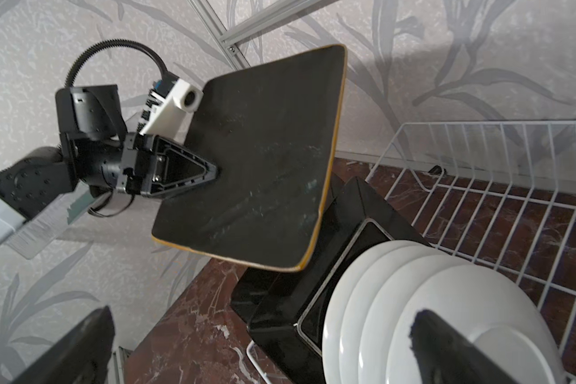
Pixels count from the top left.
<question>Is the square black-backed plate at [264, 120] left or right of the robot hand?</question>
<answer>Right!</answer>
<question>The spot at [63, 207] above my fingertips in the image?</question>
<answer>Yes.</answer>
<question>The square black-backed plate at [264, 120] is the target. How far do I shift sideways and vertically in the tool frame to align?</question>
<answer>It's 0.011 m right and 0.031 m down.</answer>
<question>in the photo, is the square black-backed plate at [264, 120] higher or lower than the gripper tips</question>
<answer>In the photo, the square black-backed plate at [264, 120] appears higher than the gripper tips.</answer>
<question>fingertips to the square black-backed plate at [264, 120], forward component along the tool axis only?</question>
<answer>Still 0.238 m.</answer>
